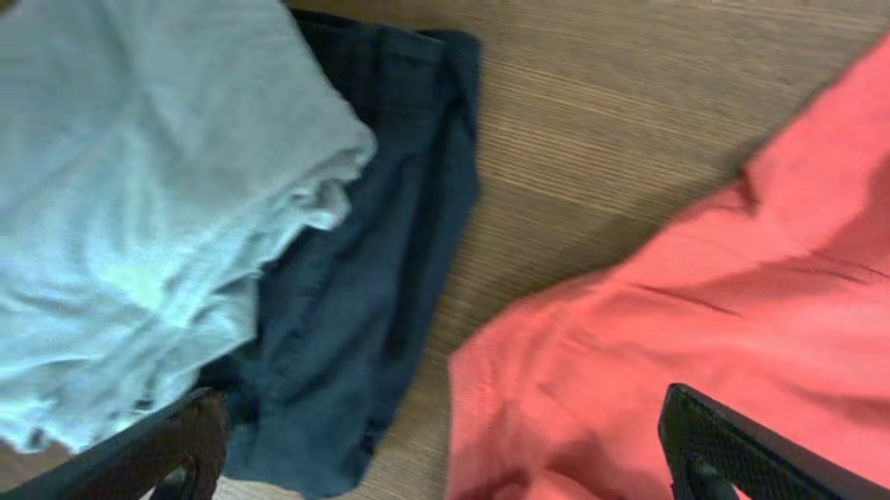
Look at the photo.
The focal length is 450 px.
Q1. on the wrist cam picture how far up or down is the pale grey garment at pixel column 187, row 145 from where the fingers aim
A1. Approximately 1.3 inches up.

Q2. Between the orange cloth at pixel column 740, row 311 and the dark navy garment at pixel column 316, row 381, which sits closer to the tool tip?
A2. The dark navy garment, it's closer.

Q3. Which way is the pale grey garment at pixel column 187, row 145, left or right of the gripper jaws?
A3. Looks like left.

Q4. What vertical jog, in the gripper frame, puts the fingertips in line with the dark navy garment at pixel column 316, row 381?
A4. It's 2.8 inches down in the gripper's frame.

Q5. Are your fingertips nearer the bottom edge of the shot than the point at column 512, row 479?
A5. No.

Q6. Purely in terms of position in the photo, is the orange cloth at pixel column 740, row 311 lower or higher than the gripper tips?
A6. The orange cloth at pixel column 740, row 311 is higher in the photo.

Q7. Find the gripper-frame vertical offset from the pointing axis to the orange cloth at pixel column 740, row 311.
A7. Shift 1.9 inches down.

